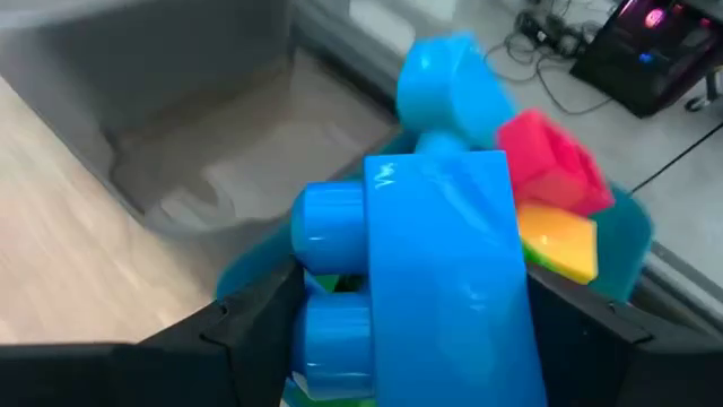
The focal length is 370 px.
> In the end effector's frame, what displacement reaches the blue block near (445, 266)? Reply in plain English.
Go 0.9 cm to the right, 1.1 cm up and 1.9 cm back.
